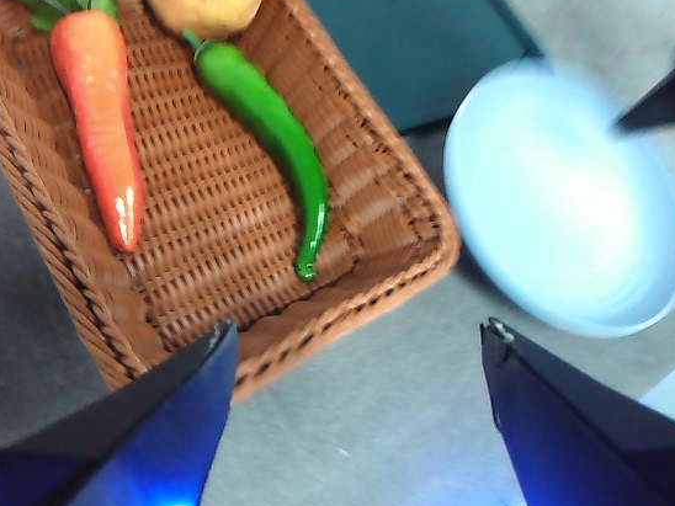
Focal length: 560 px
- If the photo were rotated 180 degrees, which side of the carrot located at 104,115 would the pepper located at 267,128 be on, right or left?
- left
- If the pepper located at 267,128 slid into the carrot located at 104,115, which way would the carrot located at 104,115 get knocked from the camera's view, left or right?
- left
